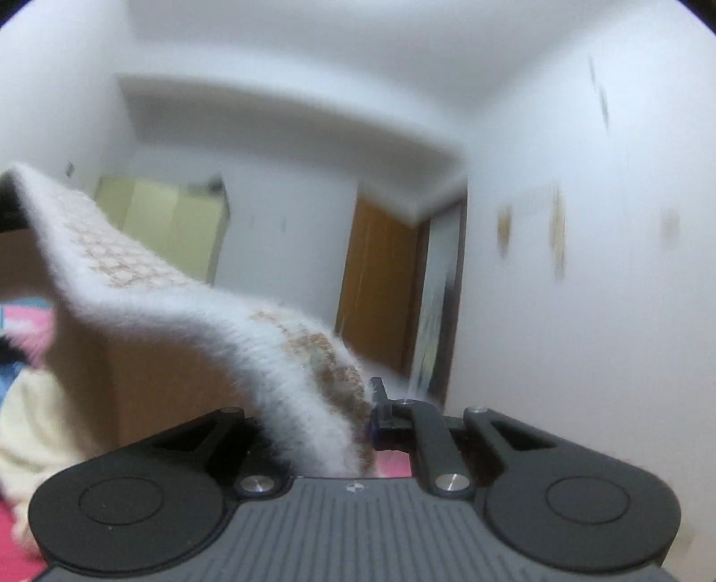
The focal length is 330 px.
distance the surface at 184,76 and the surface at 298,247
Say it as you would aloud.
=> one hundred sixty-one centimetres
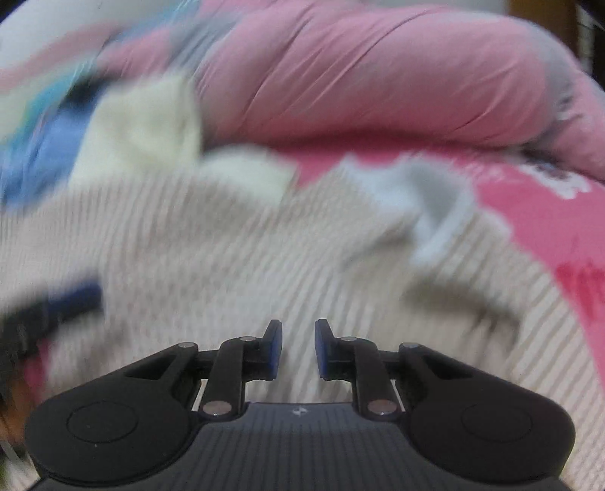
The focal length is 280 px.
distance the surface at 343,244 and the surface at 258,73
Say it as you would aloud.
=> twenty-six centimetres
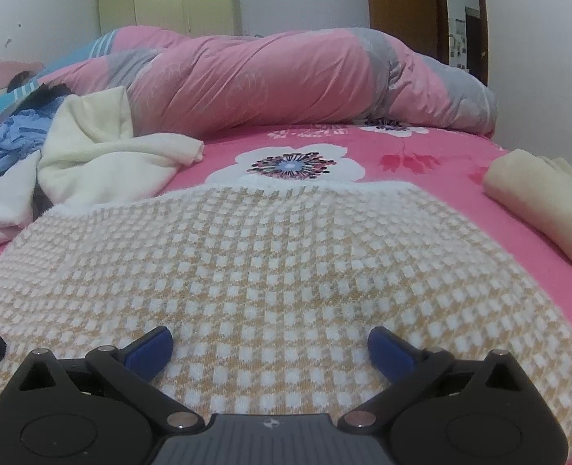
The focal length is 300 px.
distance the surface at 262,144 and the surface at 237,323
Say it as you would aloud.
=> fifty centimetres
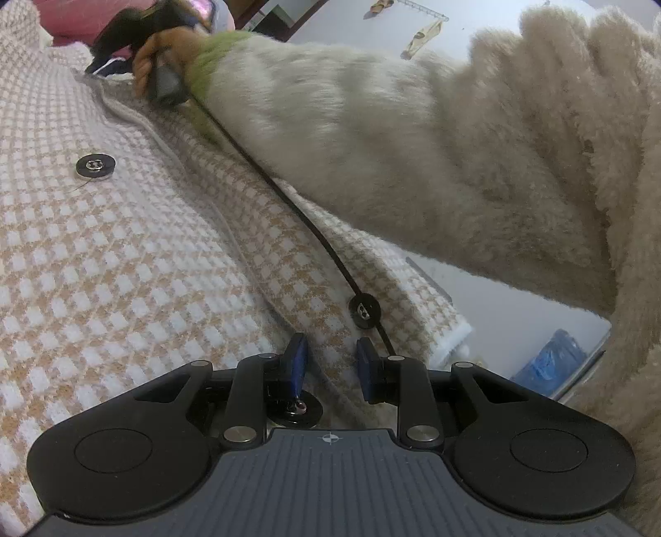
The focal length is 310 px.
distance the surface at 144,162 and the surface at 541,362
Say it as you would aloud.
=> one hundred forty-nine centimetres
